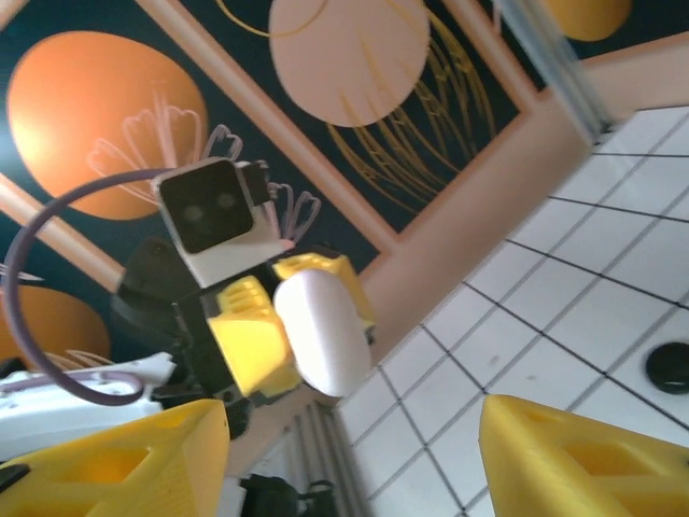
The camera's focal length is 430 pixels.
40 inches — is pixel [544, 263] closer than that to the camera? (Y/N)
Y
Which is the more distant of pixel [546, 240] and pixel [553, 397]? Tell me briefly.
Pixel [546, 240], it's more distant.
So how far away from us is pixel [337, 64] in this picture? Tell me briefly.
Roughly 26.2 inches.
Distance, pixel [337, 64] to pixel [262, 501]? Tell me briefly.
Around 24.0 inches.
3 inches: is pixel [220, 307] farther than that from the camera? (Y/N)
Y
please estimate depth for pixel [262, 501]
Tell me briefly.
Pixel [262, 501] sits about 17.6 inches away.
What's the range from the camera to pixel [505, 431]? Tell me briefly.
3.1 inches.
